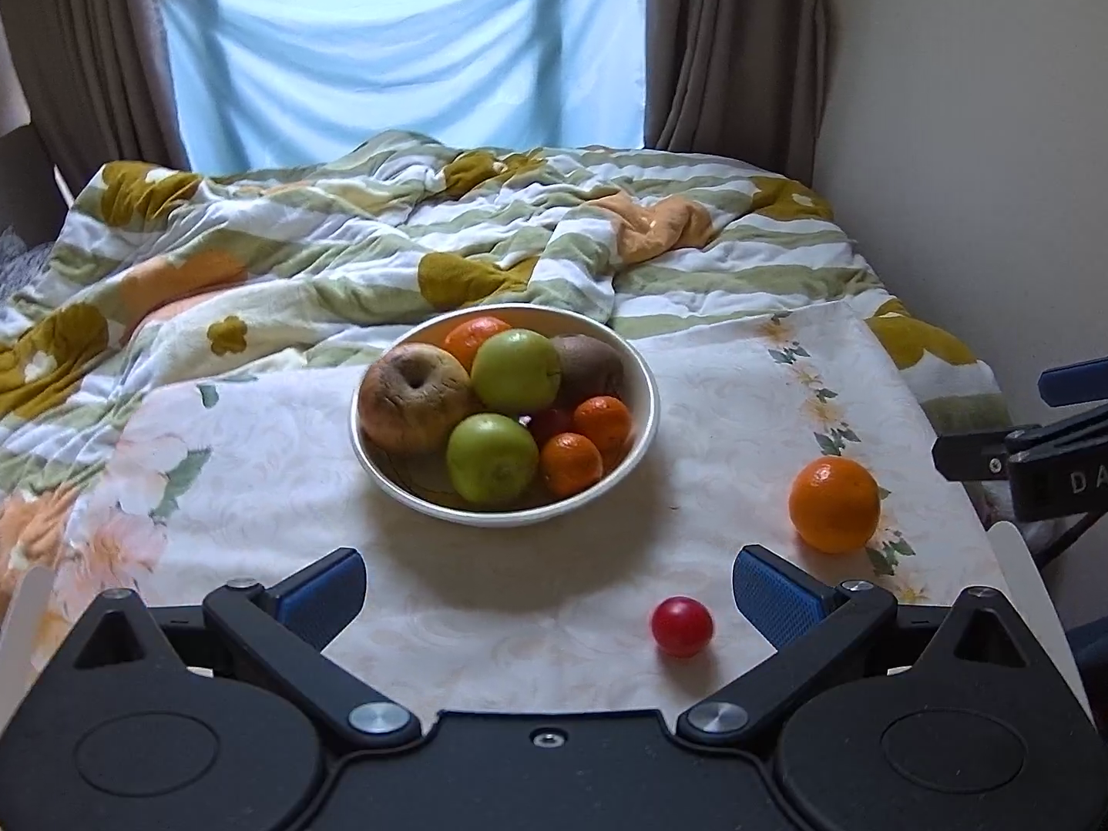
Query: Reading the picture like a line of English text, which of the dark brown fruit at (592, 366) or the wrinkled brown apple would you reach last?
Result: the dark brown fruit
Query: Imagine showing someone this image flipped left-to-right; which object would they see farther left, the wrinkled brown apple or the dark brown fruit at (592, 366)?
Result: the dark brown fruit
Query: If pixels are streamed from the bottom row upward, does the small red fruit at (682, 625) arrive before the wrinkled brown apple?
Result: yes
Query: If the small red fruit at (682, 625) were used as a stand-in for the size of the wrinkled brown apple, would that overestimate or underestimate the size of the wrinkled brown apple?
Result: underestimate
